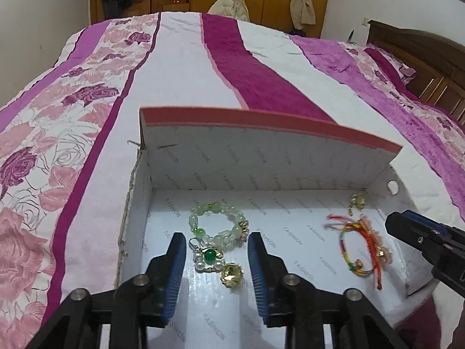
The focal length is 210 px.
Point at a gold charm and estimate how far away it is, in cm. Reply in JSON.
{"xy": [232, 275], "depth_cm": 14.4}
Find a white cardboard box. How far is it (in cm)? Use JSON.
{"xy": [288, 170], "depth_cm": 19.7}
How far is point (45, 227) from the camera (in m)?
0.14
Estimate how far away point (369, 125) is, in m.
0.37
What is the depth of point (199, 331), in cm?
11.8
